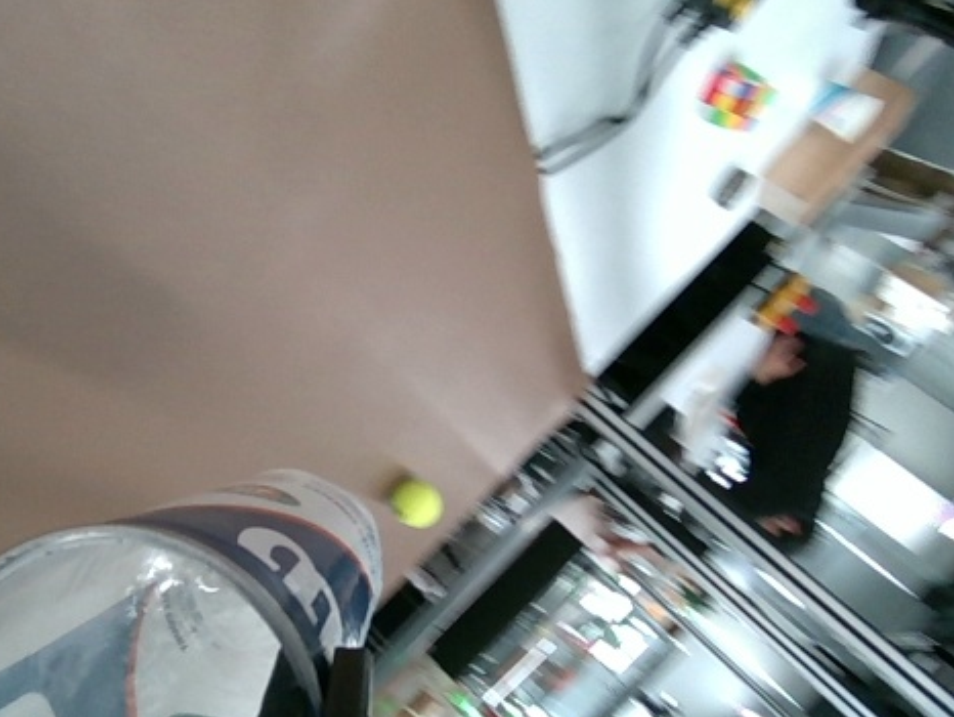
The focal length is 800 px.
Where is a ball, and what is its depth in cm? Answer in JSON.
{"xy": [414, 498], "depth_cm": 115.7}
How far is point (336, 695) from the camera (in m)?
0.141
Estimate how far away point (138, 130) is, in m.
0.460
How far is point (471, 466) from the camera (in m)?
1.350
